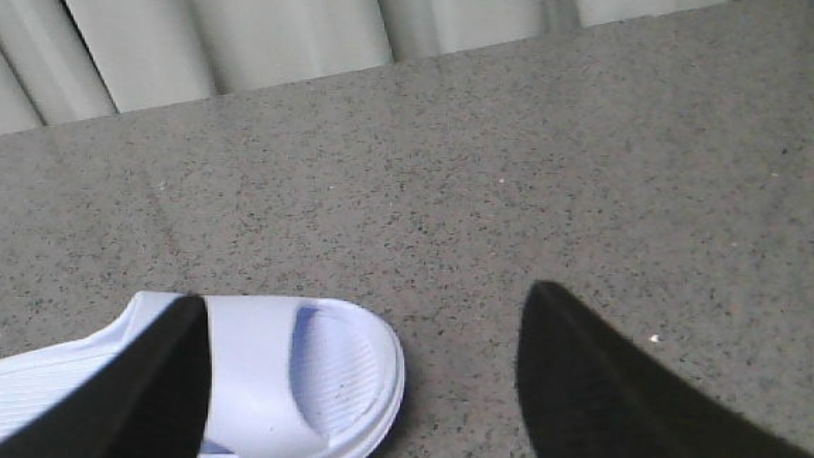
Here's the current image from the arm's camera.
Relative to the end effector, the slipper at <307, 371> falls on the left.
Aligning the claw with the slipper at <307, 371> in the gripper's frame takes 2.6 centimetres left and 13.9 centimetres down.
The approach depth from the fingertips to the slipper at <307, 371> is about 16.9 centimetres.
